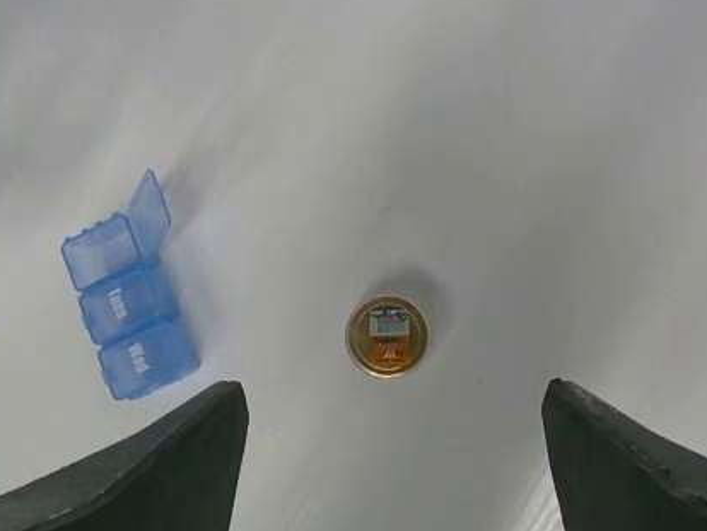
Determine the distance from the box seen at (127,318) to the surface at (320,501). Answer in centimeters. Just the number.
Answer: 12.6
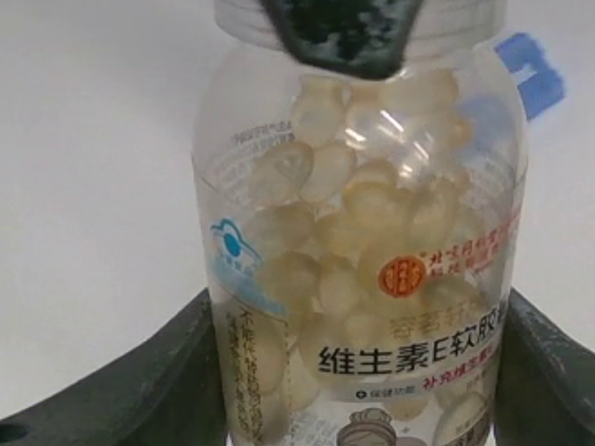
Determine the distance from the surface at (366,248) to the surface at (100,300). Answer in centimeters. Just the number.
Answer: 42.0
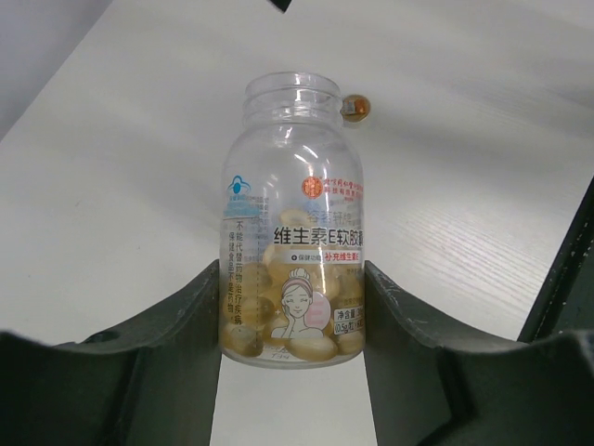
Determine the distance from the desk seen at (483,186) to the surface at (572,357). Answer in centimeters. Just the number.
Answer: 40.9
